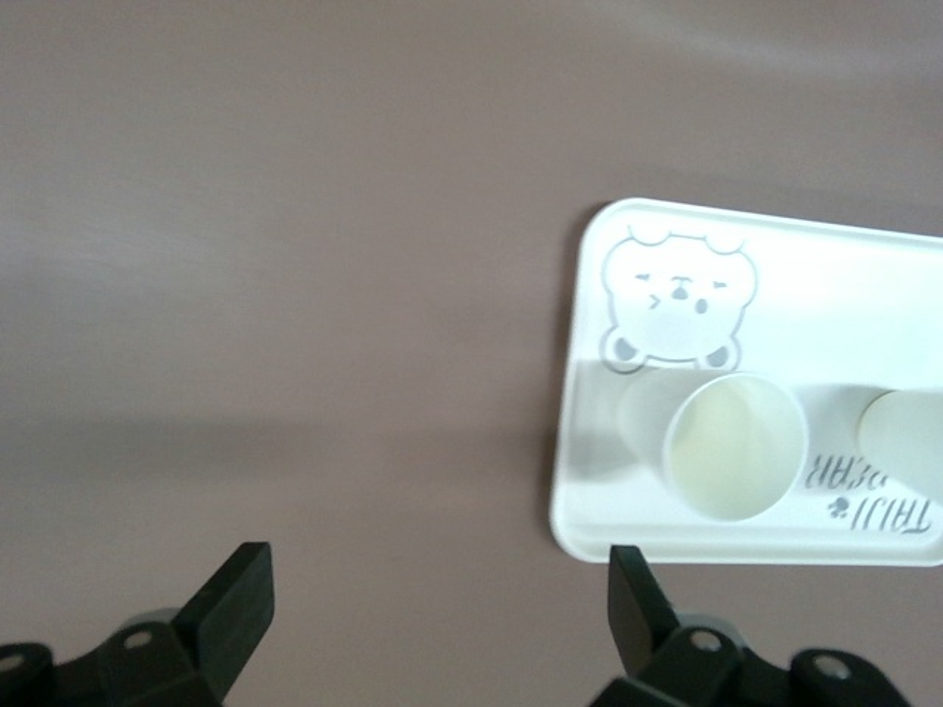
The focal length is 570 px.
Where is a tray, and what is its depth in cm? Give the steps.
Location: (842, 315)
Opposite edges: (745, 562), (750, 213)
Size in the image = √((750 − 745)² + (562 − 213)²) = 349 px
True size ≈ 22.5 cm
Depth = focal length × true size ÷ size in the image = 570 × 22.5 ÷ 349 = 36.7 cm
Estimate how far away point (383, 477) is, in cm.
33.4
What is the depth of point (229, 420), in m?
0.317
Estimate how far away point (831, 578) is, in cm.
39.1
